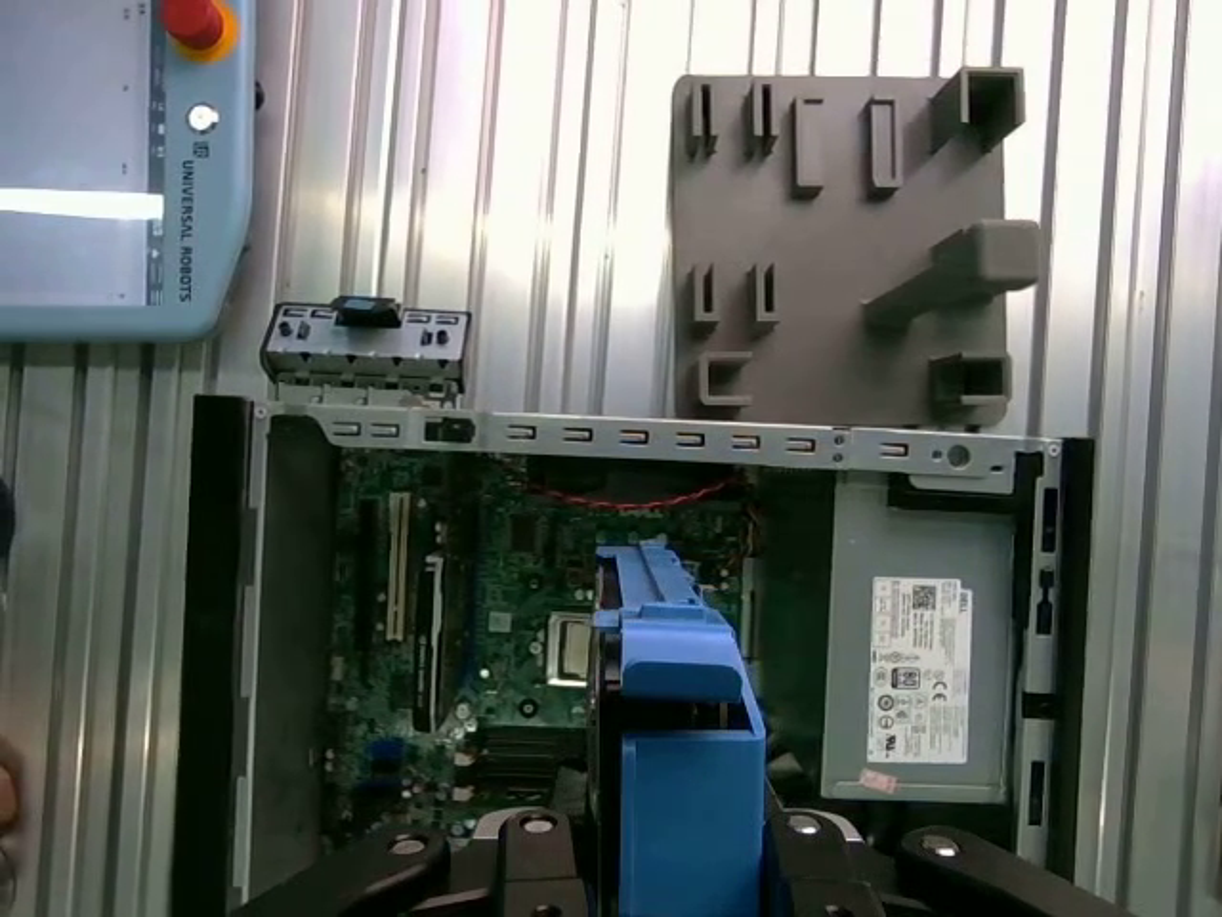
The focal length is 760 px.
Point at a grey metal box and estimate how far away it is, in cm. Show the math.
Location: (917, 652)
Endpoints: (914, 799), (928, 511)
Apparent span = √((928 - 914)² + (799 - 511)²) = 288 px
Actual span ≈ 12.1 cm
Depth = focal length · actual span / apparent span = 760 · 12.1 / 288 = 31.9 cm
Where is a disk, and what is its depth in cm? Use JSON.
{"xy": [669, 709], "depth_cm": 11.0}
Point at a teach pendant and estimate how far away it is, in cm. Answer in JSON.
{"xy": [115, 172], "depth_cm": 42.9}
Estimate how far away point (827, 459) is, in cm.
29.9
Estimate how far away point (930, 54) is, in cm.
47.5
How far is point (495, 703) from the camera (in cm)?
45.0
